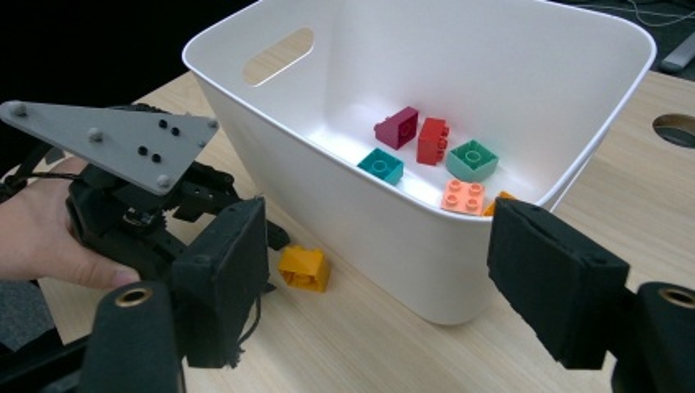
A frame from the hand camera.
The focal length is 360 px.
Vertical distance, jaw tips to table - 0.170 metres
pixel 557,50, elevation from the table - 0.123 metres
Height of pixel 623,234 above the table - 0.000 metres
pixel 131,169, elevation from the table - 0.150 metres
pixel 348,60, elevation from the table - 0.065 metres
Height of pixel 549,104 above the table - 0.084 metres
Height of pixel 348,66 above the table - 0.059 metres
